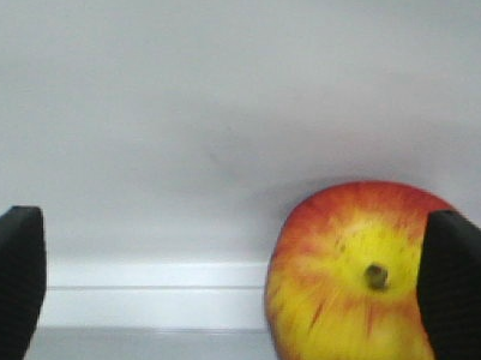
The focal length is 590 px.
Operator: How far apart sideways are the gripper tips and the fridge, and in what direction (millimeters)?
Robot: left 28 mm
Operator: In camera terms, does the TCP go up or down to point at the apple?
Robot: down
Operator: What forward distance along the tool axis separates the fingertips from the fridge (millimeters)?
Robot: 80 mm
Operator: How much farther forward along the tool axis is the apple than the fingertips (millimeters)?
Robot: 30 mm
